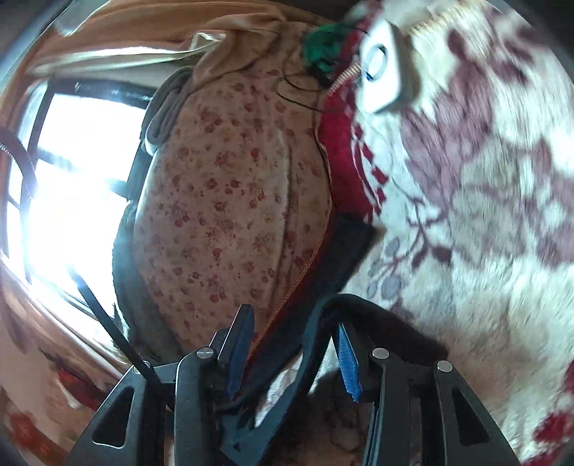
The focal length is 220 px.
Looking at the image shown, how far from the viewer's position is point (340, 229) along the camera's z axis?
0.360 m

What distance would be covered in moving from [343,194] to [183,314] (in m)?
0.537

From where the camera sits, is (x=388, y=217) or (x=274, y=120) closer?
(x=388, y=217)

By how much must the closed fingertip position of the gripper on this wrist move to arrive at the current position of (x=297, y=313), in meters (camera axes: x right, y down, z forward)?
(0.013, 0.066, 0.242)

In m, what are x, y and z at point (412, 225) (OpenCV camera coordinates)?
(0.130, -0.030, 0.207)

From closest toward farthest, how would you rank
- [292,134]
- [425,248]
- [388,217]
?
[425,248]
[388,217]
[292,134]

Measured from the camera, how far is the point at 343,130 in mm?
269

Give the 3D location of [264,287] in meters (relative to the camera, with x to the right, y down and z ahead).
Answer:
(-0.053, 0.071, 0.468)

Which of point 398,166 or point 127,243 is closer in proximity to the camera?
point 398,166

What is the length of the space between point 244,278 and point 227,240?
10.5 centimetres

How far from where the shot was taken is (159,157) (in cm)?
50.2

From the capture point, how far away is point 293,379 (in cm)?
27.0

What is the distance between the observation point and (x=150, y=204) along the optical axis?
1.763ft

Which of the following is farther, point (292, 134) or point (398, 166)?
point (292, 134)

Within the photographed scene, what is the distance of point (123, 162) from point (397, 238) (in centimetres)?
125.0

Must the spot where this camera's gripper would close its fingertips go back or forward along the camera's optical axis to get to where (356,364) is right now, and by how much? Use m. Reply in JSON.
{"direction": "back", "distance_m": 0.059}

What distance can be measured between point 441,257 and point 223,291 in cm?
47.4

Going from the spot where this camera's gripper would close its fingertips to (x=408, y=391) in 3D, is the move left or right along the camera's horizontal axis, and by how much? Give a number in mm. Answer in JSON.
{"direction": "right", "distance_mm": 36}

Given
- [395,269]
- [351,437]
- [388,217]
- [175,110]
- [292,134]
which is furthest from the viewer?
[175,110]

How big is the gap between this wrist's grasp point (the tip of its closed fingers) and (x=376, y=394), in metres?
0.076

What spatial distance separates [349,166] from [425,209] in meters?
0.151

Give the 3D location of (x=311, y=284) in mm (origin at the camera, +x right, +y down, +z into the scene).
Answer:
(40, 54, 391)

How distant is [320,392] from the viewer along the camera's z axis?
7.75 inches

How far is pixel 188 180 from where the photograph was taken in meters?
0.497

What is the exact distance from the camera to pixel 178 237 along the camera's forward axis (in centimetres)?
53.7

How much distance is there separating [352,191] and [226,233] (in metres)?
0.316

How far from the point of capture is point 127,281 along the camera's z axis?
0.595m
